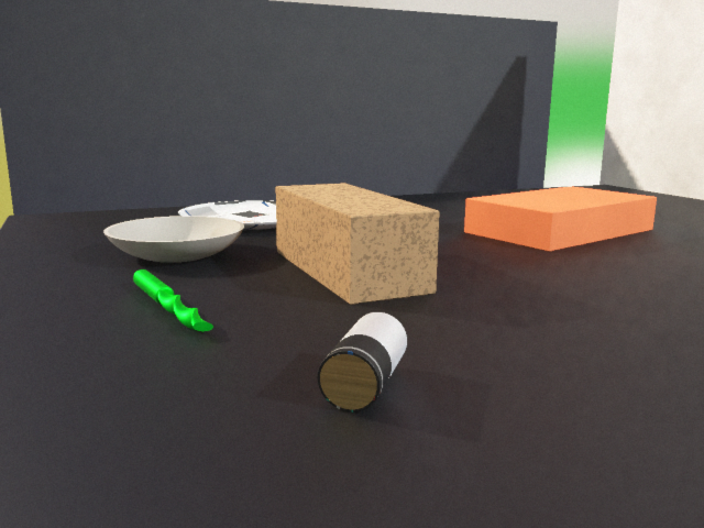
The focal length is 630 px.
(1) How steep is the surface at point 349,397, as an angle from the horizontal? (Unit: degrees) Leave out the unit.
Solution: 90
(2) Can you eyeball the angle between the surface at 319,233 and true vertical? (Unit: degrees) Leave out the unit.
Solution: 0
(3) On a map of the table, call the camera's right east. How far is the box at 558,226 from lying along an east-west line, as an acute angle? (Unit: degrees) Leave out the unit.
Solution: 37
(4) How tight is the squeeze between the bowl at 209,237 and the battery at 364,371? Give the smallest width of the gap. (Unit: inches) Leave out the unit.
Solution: 8
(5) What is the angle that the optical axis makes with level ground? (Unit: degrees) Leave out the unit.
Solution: 14
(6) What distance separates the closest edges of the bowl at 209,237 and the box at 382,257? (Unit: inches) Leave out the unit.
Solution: 1
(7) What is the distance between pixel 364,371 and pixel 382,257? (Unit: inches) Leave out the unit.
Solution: 6
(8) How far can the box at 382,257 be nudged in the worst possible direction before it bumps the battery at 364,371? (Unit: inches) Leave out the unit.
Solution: 3
